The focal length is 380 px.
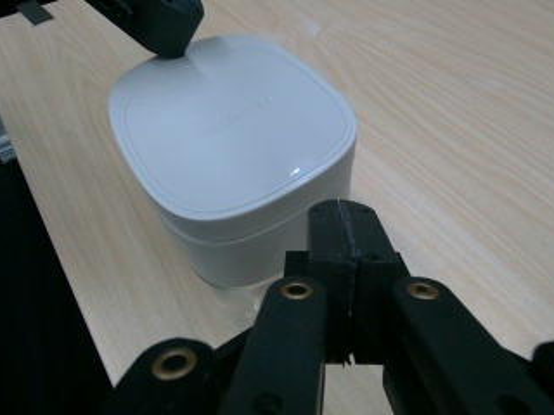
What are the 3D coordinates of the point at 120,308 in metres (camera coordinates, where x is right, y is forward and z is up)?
(-0.087, 0.216, -0.056)

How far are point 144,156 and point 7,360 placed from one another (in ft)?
0.656

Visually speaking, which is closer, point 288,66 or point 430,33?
point 288,66

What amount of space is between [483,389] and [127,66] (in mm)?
367

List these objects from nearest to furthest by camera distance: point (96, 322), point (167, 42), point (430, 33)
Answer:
point (167, 42), point (96, 322), point (430, 33)

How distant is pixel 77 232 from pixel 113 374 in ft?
0.313

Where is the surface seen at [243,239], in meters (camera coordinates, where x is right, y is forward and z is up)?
(-0.010, 0.118, -0.010)

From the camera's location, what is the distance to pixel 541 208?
0.229m

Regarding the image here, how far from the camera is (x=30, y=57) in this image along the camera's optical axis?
0.358m

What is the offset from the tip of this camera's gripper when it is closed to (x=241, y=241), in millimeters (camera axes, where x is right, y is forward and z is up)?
(-28, 7, -4)

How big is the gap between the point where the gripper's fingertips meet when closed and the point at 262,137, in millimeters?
38

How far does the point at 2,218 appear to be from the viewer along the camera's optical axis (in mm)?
295

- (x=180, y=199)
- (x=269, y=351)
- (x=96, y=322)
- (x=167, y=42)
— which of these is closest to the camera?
(x=269, y=351)

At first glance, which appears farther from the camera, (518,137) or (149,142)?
(518,137)

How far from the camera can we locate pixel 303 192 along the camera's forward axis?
115 mm

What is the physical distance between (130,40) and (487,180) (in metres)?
0.334

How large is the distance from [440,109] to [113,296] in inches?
10.36

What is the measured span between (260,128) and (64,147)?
0.226 meters

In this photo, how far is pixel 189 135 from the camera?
124mm

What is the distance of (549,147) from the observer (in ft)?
0.843

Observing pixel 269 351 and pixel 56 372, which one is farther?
pixel 56 372

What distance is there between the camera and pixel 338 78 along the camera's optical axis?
1.029 feet

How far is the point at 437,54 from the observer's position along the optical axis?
0.325 meters

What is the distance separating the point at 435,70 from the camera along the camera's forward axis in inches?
12.32

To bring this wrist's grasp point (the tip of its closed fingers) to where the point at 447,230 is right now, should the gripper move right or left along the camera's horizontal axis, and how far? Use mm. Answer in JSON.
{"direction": "right", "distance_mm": 88}

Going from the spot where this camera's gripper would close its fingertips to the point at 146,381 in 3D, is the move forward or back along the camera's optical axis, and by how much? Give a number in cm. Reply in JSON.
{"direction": "back", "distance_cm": 6.0}

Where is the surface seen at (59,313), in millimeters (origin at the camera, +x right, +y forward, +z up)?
(-137, 249, -68)
